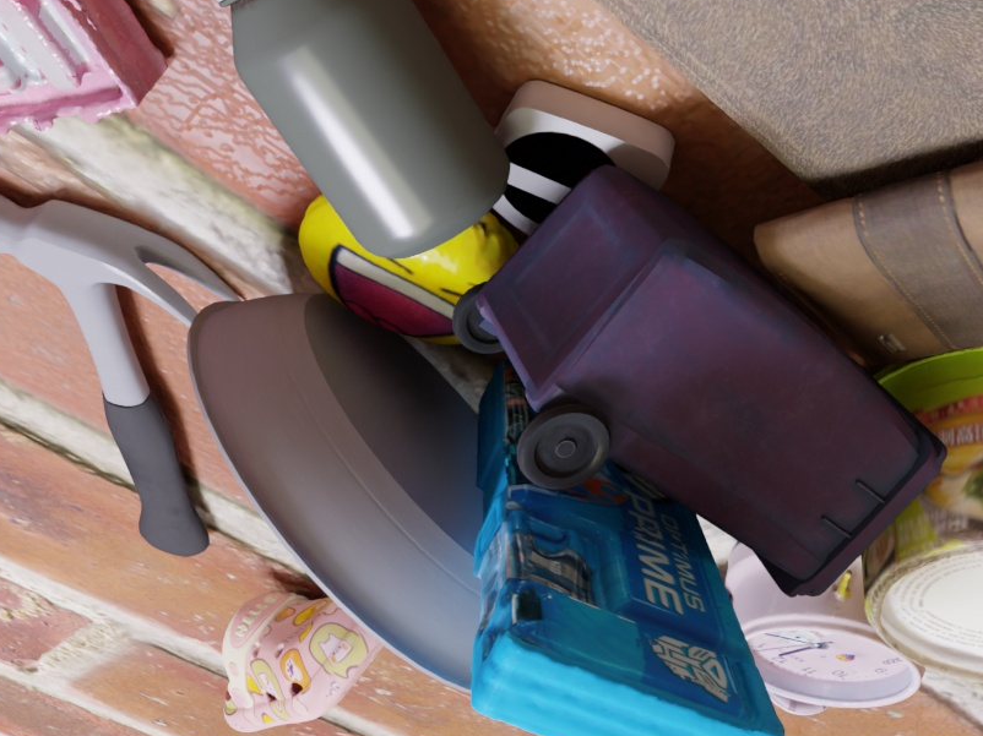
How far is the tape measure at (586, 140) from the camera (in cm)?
41.6
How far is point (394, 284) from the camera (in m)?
0.43
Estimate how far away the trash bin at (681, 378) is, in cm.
41.0
